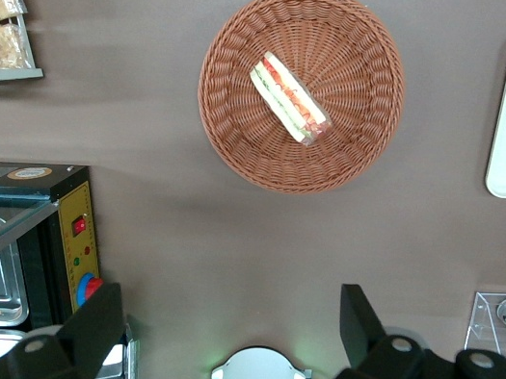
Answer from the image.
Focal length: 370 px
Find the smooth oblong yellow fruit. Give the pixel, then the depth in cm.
This photo doesn't show any smooth oblong yellow fruit.
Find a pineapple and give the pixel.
I can't spot any pineapple.
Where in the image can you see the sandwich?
x=287, y=98
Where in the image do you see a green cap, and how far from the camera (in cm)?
This photo doesn't show any green cap.
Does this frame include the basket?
yes
